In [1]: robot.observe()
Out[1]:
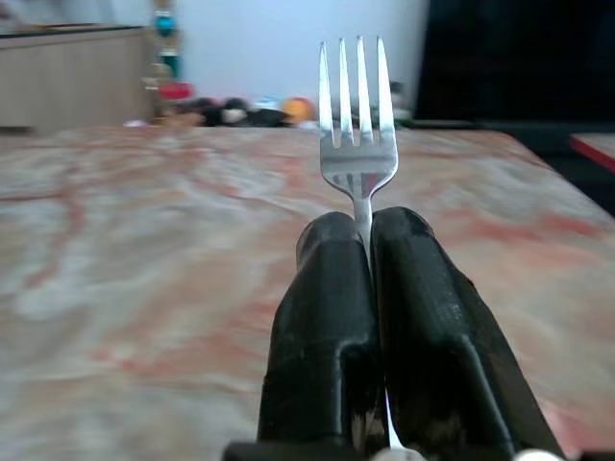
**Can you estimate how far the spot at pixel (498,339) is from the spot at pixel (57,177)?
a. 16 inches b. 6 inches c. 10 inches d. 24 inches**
d

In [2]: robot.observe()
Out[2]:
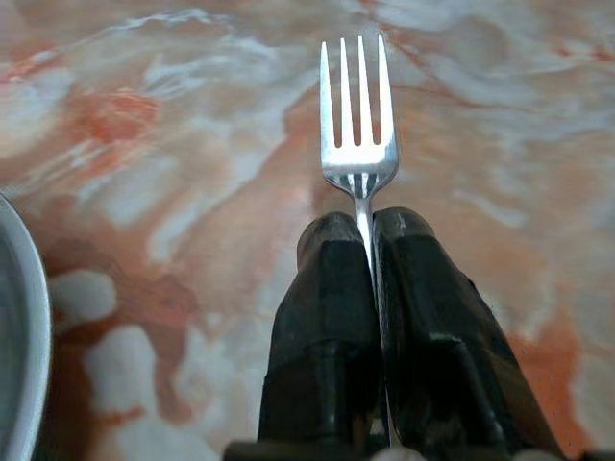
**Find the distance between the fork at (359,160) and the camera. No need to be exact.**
5 inches

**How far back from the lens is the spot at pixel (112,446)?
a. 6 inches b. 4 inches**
b

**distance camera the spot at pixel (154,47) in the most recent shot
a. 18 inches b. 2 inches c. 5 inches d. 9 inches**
d

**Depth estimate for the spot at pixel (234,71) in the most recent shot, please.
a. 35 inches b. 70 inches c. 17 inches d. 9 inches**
d

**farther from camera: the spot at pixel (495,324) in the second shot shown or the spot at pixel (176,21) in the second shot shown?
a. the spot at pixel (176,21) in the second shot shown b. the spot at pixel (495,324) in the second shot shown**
a

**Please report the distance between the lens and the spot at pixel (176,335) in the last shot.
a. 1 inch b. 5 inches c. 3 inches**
b

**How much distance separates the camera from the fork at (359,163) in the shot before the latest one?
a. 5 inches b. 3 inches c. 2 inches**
a

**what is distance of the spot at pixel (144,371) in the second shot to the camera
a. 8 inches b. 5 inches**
b

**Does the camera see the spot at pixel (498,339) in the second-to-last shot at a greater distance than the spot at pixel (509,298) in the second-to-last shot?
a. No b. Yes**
a

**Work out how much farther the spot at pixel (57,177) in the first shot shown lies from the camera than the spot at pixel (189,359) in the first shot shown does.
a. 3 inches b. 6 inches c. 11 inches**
c

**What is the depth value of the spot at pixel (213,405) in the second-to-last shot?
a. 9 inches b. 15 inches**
a

